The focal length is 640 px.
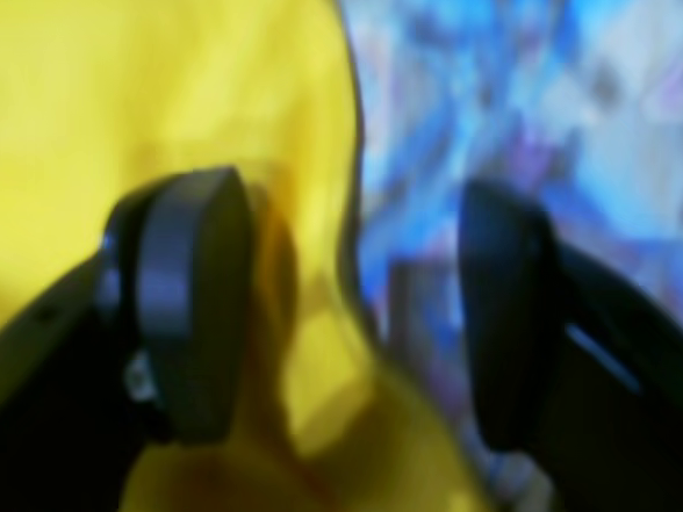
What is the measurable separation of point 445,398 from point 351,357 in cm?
2.1

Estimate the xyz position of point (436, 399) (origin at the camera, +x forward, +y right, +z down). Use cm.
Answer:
(12.8, 1.9, 2.9)

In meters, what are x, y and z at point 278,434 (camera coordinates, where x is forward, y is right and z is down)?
(0.123, -0.012, 0.035)

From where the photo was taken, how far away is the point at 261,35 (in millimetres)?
131

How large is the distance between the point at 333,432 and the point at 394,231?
42 mm

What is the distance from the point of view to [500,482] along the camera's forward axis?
0.419 ft

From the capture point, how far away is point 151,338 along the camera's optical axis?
82 millimetres

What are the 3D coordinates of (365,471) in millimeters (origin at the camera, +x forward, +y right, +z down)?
(122, 5, 42)

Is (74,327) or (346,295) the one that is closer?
(74,327)

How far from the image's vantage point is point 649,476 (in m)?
0.07

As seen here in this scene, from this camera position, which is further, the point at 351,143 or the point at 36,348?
the point at 351,143

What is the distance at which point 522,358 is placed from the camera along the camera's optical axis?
8.8 cm

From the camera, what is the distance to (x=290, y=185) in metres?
0.13

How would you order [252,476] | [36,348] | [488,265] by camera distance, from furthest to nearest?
[252,476] → [488,265] → [36,348]

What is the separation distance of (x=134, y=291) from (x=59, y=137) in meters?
0.06

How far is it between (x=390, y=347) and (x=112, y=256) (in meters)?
0.06

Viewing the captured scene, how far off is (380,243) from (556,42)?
2.30 inches

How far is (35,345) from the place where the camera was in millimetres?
74

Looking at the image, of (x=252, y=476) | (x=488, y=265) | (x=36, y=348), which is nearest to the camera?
(x=36, y=348)

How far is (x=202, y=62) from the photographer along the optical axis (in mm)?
129

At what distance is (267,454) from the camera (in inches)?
4.83

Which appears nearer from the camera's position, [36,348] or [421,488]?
[36,348]

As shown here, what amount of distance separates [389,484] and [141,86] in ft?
0.30
